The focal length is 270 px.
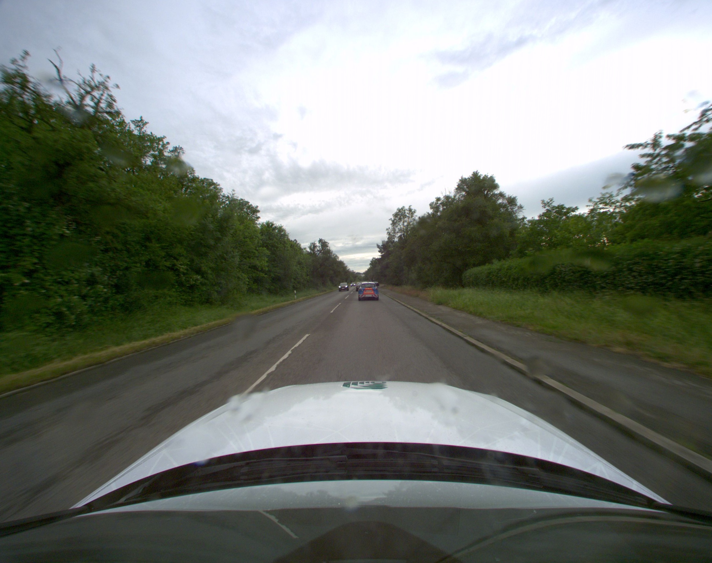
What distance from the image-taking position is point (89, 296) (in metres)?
9.81

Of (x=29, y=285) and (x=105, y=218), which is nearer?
(x=29, y=285)

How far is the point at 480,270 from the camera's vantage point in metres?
18.1

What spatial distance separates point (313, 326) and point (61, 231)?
8104mm

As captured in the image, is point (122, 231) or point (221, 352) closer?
point (221, 352)

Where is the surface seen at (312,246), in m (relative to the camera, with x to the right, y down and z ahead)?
(-10.19, -6.98, 55.88)

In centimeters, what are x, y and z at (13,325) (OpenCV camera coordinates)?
(-925, 119, 710)

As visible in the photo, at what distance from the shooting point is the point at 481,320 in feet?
29.6

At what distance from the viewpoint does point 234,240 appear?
74.0 feet

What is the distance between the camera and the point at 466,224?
72.0 feet

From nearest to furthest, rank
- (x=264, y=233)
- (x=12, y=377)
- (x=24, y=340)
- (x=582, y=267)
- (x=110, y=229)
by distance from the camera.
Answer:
1. (x=12, y=377)
2. (x=24, y=340)
3. (x=582, y=267)
4. (x=110, y=229)
5. (x=264, y=233)

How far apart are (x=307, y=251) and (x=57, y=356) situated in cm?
4815

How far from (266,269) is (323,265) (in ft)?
100

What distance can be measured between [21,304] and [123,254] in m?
4.88

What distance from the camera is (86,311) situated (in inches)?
360

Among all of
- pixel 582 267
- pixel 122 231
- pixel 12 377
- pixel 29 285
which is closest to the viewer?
pixel 12 377

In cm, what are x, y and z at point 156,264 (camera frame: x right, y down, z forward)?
(-1049, -79, 1365)

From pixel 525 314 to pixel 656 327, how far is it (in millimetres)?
2927

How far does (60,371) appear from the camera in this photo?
5.29 metres

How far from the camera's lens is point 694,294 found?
6.78 metres

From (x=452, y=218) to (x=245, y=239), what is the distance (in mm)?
18397

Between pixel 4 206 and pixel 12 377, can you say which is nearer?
pixel 12 377

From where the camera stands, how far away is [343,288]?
51.6 m
